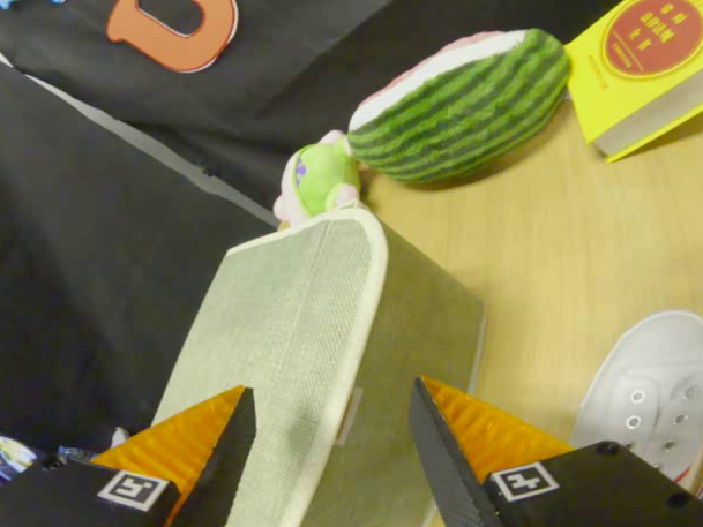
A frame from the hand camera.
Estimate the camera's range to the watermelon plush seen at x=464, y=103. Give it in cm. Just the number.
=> 31.7
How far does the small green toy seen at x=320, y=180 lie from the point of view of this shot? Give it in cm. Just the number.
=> 51.6
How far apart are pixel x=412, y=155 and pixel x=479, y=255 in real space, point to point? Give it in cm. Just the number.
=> 14.4
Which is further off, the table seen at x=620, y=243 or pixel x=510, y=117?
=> pixel x=510, y=117
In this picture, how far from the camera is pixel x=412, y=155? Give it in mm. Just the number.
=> 389
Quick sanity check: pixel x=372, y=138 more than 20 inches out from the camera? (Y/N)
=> N
